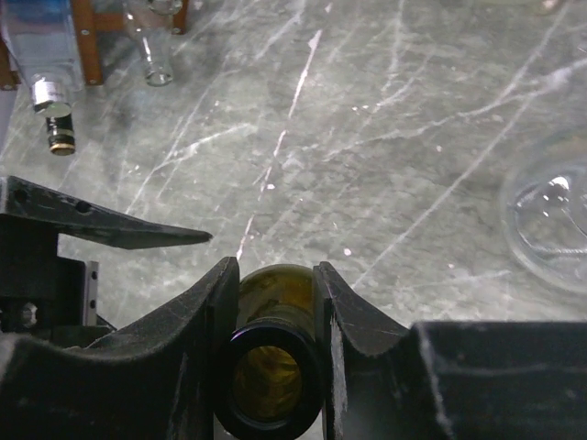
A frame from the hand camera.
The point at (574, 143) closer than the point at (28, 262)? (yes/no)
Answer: No
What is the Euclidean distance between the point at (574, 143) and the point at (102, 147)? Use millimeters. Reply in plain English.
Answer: It's about 556 millimeters.
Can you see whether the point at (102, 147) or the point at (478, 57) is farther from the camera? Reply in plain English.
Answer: The point at (102, 147) is the more distant one.
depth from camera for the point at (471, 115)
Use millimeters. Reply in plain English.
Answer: About 358 millimeters.
